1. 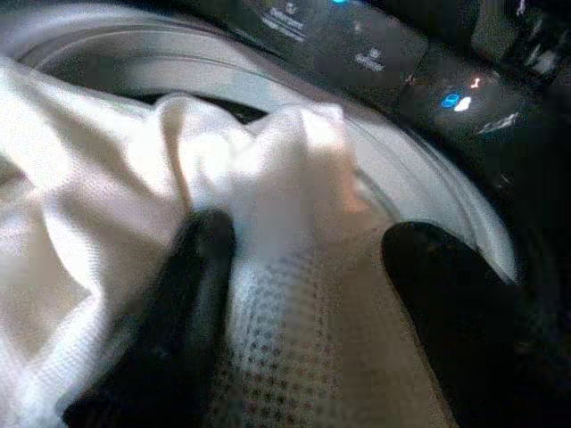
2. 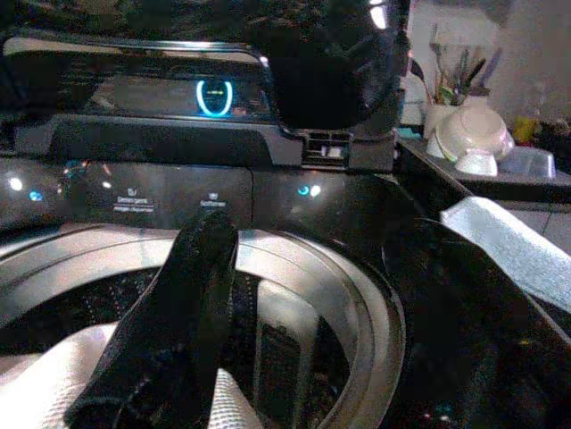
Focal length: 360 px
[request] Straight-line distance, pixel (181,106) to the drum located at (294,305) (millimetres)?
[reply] 265 mm
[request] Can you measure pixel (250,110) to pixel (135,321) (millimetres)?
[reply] 343 mm
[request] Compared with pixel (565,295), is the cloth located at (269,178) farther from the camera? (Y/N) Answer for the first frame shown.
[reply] N
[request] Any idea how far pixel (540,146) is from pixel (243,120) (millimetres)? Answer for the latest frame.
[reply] 1149 mm
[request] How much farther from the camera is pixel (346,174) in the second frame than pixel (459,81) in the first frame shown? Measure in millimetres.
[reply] 90 mm
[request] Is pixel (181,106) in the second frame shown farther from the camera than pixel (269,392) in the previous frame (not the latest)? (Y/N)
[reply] Y
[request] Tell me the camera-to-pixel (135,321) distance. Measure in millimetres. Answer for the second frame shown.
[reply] 62 mm
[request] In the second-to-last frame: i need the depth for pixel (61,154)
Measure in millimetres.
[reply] 96 mm
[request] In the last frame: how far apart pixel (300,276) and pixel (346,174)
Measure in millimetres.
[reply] 136 mm
